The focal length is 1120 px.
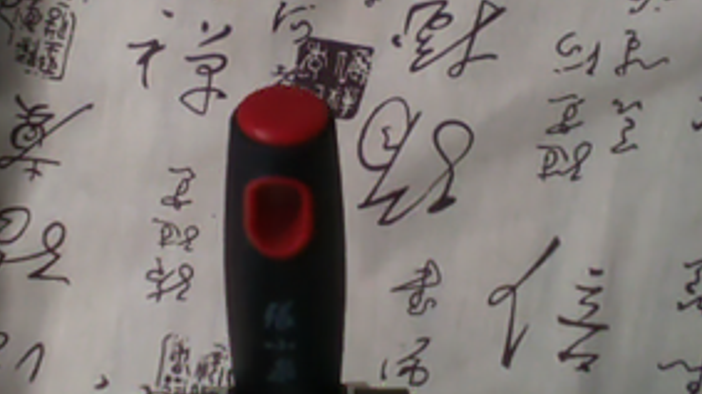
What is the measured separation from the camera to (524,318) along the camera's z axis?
428 millimetres

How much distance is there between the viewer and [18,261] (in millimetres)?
466

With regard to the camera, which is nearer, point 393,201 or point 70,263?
point 393,201

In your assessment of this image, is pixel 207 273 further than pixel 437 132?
Yes

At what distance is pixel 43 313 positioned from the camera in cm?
46.5

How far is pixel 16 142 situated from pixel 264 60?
11.3 centimetres

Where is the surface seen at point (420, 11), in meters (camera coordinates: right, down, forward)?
(0.027, -0.071, 0.425)

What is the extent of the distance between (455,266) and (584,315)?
0.165ft

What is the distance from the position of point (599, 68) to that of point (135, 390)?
0.22 metres

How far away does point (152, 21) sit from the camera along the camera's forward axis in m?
0.44

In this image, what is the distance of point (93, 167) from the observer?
0.46m

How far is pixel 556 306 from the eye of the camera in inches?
16.76

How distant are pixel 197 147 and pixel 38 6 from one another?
0.297ft

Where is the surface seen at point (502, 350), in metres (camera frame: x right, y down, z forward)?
(0.057, 0.057, 0.430)

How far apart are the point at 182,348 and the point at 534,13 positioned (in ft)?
0.63

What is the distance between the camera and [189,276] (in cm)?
45.1

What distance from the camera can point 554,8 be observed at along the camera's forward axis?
41.3cm

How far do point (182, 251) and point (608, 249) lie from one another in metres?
0.17

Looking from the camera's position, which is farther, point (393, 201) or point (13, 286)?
point (13, 286)

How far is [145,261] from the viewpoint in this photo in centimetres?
45.4

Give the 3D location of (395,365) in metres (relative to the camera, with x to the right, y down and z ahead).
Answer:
(0.017, 0.064, 0.437)
